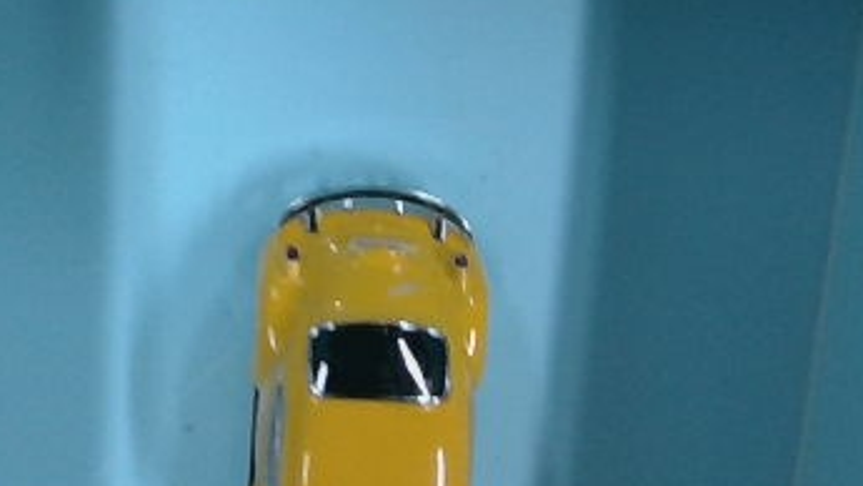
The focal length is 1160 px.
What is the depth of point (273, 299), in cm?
23.2
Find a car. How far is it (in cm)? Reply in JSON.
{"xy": [371, 291], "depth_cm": 22.6}
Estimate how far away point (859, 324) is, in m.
0.250
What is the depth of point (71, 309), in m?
0.246
